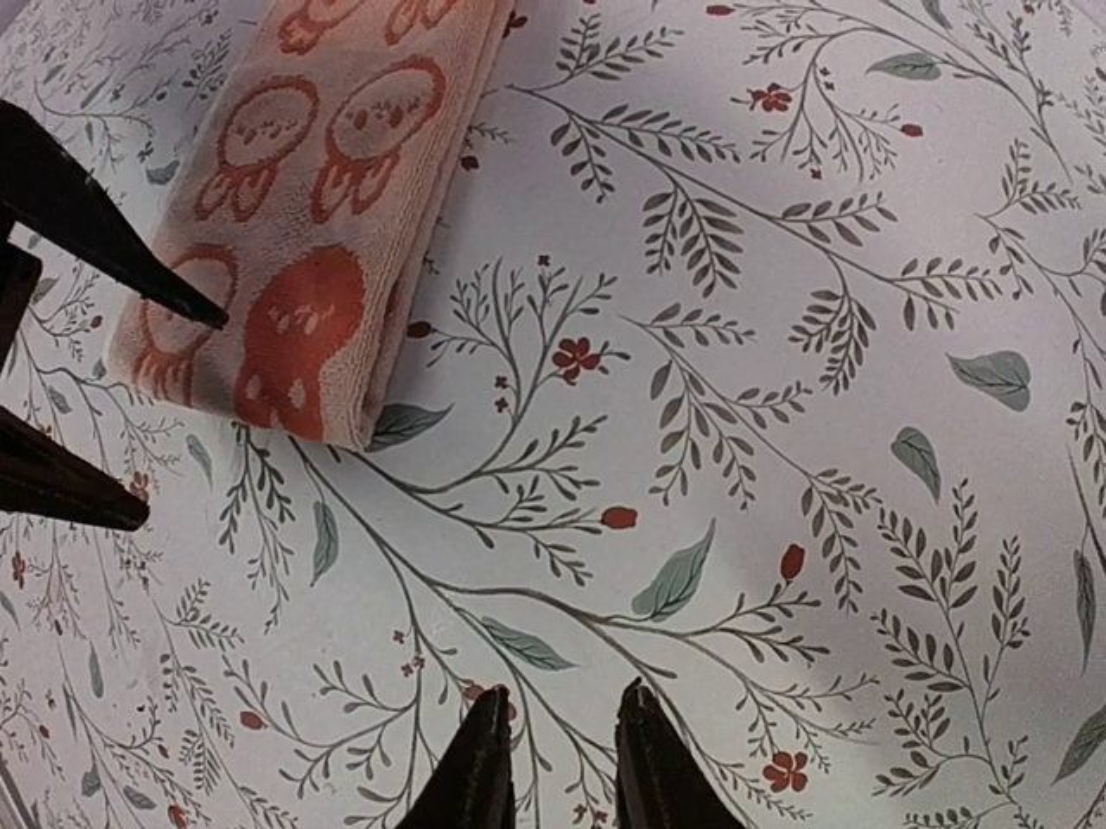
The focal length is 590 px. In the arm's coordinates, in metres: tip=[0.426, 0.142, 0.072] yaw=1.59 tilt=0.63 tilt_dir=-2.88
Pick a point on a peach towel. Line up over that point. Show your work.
Peach towel: at (305, 202)
Where the gripper would land: (602, 635)
Error right in the image ~ -0.095 m
Error up in the image ~ 0.140 m
Image right, in the arm's axes = (cos(yaw), sin(yaw)) = (cos(1.59), sin(1.59)) = (-0.019, 1.000)
Image up, in the arm's axes = (-sin(yaw), cos(yaw)) = (-1.000, -0.019)
Move = error right * image right + error up * image up = -0.095 * (-0.019, 1.000) + 0.140 * (-1.000, -0.019) = (-0.138, -0.098) m
Goal = tip + move = (0.426, 0.142) + (-0.138, -0.098) = (0.288, 0.044) m
Length of the move = sqrt((-0.138)**2 + (-0.098)**2) = 0.169 m
Lined up before the move (within 0.02 m)? 0.169 >= 0.02, so no
